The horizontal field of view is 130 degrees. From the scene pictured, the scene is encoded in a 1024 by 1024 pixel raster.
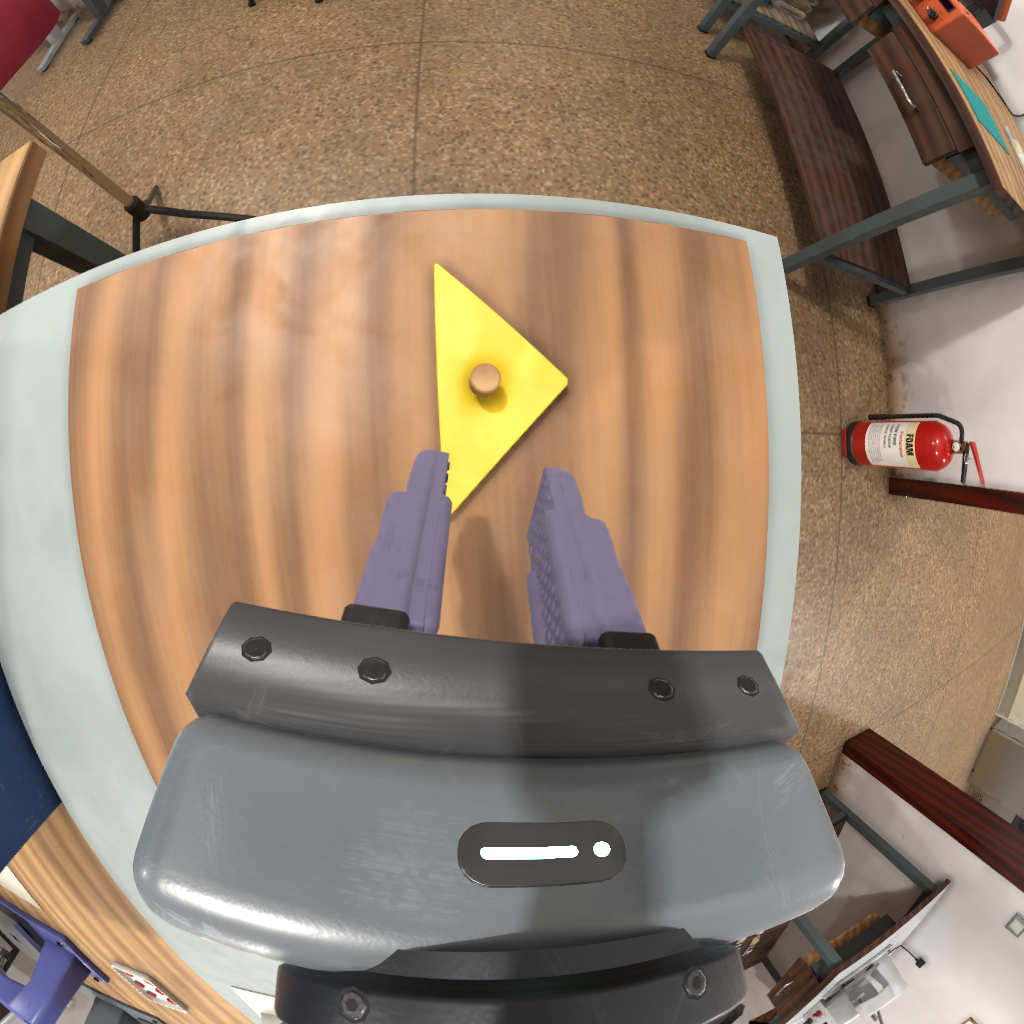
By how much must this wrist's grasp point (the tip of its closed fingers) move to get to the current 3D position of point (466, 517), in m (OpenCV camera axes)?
(-0.013, 0.008, 0.047)

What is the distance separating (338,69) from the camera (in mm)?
817

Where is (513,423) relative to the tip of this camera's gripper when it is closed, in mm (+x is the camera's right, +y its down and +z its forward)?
(8, -32, 39)

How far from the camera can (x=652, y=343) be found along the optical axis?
0.20m

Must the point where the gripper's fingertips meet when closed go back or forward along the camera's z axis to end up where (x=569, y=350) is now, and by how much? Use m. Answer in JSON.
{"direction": "forward", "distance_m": 0.044}

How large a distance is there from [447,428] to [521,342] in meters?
0.05

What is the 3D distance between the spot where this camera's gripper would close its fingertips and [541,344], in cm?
8.4

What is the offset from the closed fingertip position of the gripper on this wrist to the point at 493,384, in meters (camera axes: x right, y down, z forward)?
(0.000, -0.045, 0.022)

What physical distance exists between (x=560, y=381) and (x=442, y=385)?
51 millimetres

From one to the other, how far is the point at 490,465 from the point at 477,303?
0.07m

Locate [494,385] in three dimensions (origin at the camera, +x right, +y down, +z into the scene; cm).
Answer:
(-0.7, -5.0, 17.5)

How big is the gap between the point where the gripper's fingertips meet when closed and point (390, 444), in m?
0.06

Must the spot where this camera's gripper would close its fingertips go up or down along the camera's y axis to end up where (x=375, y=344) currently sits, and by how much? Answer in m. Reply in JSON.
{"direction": "up", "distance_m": 0.068}

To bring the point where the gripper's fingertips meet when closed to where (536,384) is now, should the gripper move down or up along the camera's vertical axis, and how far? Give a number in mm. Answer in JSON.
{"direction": "up", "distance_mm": 50}

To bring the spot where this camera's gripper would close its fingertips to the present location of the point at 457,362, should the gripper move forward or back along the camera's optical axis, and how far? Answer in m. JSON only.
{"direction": "forward", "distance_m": 0.032}

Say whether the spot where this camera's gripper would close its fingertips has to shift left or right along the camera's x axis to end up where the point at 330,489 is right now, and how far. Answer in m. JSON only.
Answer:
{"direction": "left", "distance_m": 0.073}

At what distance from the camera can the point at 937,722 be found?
5.241 feet

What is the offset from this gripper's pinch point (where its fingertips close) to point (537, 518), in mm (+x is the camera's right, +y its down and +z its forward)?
(15, 8, -9)

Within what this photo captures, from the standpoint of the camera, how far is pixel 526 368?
190 millimetres

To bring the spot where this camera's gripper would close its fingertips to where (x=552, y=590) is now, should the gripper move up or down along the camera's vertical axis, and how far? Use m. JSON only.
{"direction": "down", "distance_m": 0.026}
